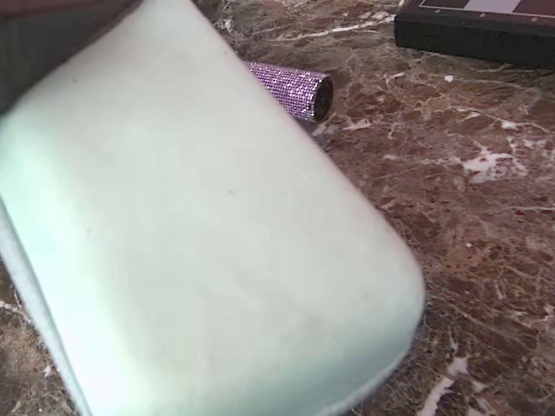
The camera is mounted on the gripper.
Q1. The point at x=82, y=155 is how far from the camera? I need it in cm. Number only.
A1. 8.2

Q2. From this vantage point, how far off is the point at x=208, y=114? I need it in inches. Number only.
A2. 4.0

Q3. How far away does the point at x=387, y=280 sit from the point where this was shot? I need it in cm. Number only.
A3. 8.9

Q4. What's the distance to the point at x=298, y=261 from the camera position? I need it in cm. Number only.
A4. 8.5

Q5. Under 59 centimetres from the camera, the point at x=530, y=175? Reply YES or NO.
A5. YES

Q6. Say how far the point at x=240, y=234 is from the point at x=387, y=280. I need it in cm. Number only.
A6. 2.8

